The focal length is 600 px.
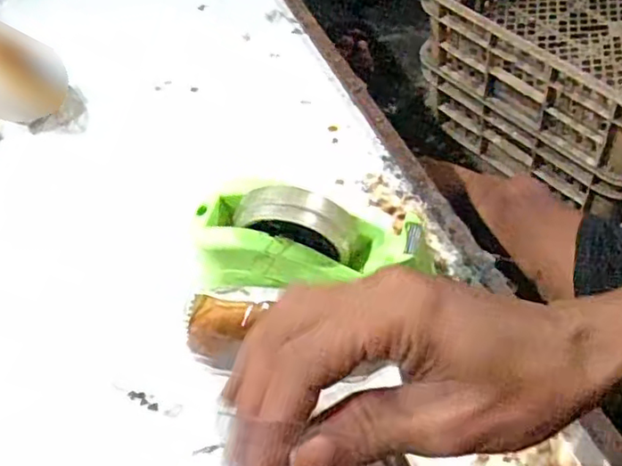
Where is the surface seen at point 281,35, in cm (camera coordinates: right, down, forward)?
(-3.7, -25.6, 76.2)

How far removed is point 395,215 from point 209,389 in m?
0.221

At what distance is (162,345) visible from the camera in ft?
1.752

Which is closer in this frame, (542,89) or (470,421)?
(470,421)

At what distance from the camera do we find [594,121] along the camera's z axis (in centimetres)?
68.3

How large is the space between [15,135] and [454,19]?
0.550m

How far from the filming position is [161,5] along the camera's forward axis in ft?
2.720

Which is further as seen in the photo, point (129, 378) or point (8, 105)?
point (8, 105)

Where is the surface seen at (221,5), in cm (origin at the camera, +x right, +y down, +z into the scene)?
(-11.9, -30.9, 81.2)

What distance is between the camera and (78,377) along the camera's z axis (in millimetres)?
540

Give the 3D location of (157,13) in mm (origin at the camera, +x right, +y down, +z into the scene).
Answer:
(-202, -296, 820)

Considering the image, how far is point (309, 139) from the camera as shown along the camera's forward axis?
2.153 ft

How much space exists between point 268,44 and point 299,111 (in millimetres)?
129

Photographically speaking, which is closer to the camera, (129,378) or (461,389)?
(461,389)

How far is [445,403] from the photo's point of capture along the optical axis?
20.9 cm

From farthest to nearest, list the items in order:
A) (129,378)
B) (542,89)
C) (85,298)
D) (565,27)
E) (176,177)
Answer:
(565,27) > (542,89) > (176,177) > (85,298) > (129,378)

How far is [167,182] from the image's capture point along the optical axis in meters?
0.653

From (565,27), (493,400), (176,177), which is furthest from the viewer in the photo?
(565,27)

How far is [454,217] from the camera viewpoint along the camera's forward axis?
552mm

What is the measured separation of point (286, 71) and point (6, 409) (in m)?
0.426

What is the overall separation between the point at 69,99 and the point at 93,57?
0.075 meters

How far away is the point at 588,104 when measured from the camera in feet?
2.202

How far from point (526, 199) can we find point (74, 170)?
48.3 centimetres
